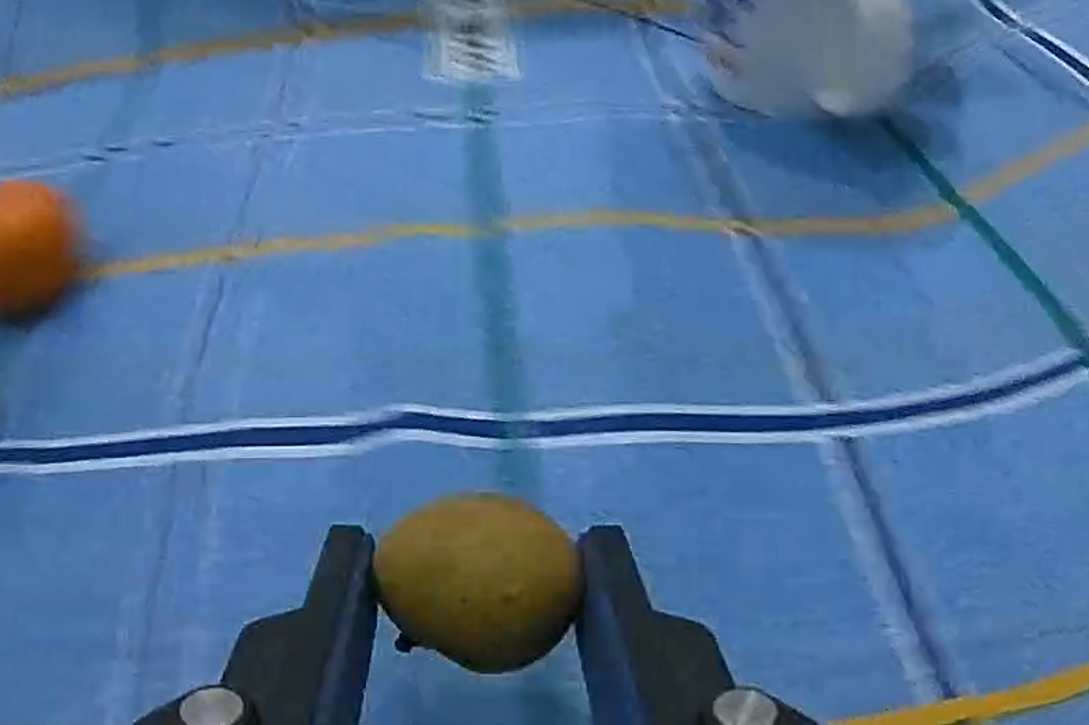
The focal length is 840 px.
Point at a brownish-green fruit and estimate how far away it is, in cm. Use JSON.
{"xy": [476, 579], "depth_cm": 10.4}
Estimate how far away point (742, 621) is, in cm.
15.0
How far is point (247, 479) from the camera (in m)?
0.185
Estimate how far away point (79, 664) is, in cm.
15.1
